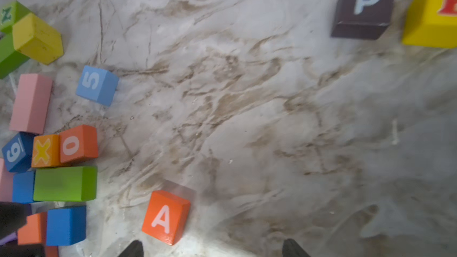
The yellow block @ (37, 39) and the dark brown block @ (365, 3): which one is farther from the gripper's fingertips?
1) the dark brown block 2) the yellow block
2) the yellow block
Judging by the photo, are the gripper fingertips left of the long green block @ (67, 184) or right of it?
1) left 2) right
2) right
To put the yellow block @ (37, 39) at the long green block @ (67, 184), which way in the frame must it move? Choose up or down.
1) up 2) down
2) down
